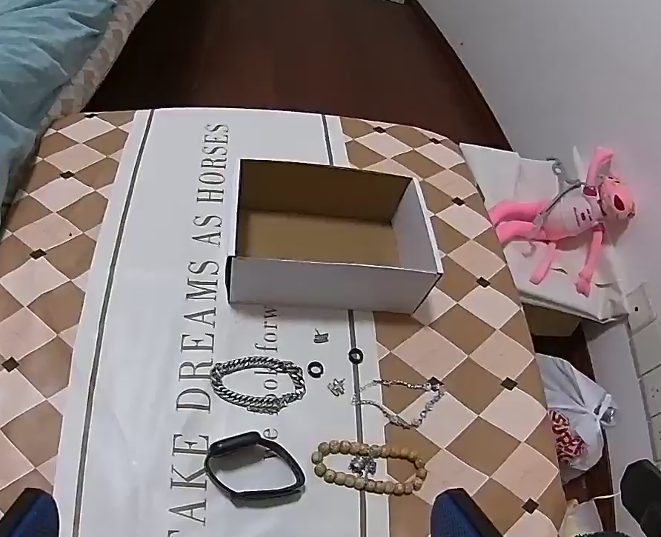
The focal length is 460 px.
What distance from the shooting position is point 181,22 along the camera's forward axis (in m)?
1.609

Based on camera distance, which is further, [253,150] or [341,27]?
[341,27]

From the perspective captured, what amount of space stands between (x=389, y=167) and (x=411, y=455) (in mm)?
346

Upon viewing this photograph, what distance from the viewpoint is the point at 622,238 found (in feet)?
2.833

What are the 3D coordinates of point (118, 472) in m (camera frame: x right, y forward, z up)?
(-0.157, 0.289, -0.151)

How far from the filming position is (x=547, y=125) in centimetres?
115.3

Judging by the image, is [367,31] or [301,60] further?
[367,31]

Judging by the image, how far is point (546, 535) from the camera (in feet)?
1.063

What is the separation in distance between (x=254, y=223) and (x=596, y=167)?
819 mm

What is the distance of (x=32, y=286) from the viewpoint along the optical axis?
0.362 metres

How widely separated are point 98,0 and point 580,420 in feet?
3.602

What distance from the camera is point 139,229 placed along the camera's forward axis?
0.426 m

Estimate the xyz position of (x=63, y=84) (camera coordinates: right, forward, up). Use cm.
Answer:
(-36.2, 54.1, 28.9)

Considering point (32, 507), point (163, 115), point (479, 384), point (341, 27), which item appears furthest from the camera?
point (341, 27)

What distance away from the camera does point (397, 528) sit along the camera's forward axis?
1.030ft

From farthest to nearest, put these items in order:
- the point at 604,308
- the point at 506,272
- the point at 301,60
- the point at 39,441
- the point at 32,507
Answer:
the point at 301,60, the point at 604,308, the point at 506,272, the point at 39,441, the point at 32,507

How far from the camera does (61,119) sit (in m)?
0.510

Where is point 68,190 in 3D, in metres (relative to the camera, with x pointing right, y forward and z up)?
(-0.280, 0.438, 0.098)

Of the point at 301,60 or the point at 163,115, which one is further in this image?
the point at 301,60

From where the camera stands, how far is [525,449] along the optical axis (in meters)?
0.369

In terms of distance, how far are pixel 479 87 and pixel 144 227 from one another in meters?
1.495

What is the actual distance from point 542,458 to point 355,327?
8.54 inches

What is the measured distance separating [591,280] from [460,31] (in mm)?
1255
